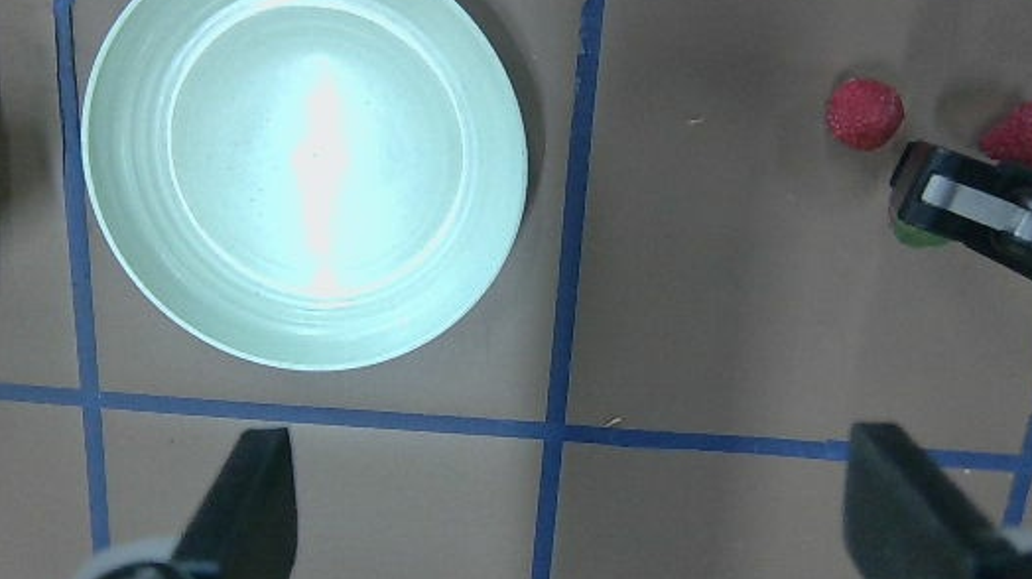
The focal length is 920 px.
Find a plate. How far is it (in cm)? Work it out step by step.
Pixel: (304, 134)
Opposite edges: (83, 150), (524, 150)
Apparent size = 524 - 83 = 441 px
True size ≈ 19.4 cm
Distance from the camera = focal length * true size / apparent size = 920 * 19.4 / 441 = 40.5 cm
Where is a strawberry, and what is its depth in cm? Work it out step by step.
Pixel: (865, 109)
Opposite edges: (831, 97), (896, 129)
Apparent size = sqrt((896 - 831)^2 + (129 - 97)^2) = 72 px
True size ≈ 3.0 cm
Distance from the camera = focal length * true size / apparent size = 920 * 3.0 / 72 = 38.3 cm
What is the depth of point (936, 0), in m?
0.396
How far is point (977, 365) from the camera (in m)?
0.446
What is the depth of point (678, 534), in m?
0.479
